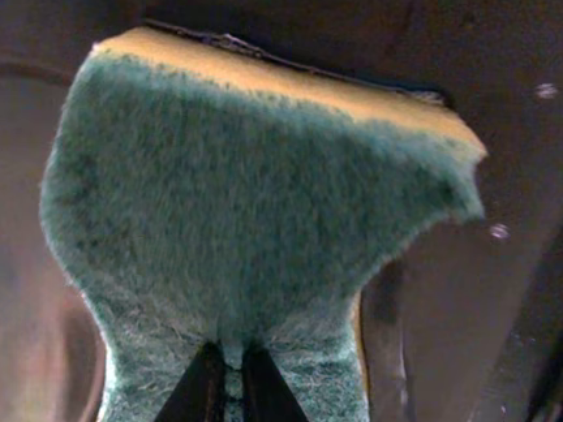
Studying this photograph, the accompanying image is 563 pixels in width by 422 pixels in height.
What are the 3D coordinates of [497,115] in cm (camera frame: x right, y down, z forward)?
(4.6, -2.0, 9.6)

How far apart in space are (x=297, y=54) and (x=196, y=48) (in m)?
0.021

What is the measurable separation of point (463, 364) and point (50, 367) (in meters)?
0.111

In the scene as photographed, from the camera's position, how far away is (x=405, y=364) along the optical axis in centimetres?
11.5

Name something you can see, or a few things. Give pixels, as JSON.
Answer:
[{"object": "green-and-yellow sponge", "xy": [243, 232]}]

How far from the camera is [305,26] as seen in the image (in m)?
0.089

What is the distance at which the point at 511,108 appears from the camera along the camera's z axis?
0.096m

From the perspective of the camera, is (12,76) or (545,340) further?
(545,340)

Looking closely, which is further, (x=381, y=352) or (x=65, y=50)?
(x=381, y=352)

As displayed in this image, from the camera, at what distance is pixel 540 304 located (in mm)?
111

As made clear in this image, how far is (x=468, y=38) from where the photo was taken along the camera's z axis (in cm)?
9.2

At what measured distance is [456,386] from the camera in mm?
117

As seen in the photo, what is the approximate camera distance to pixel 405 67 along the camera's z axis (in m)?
0.093

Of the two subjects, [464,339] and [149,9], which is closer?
[149,9]

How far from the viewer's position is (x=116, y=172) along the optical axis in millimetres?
85

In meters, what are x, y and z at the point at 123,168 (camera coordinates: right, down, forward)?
(-0.033, -0.009, 0.085)

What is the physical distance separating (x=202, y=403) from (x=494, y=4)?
0.307 feet

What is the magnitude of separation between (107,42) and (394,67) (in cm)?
6.0
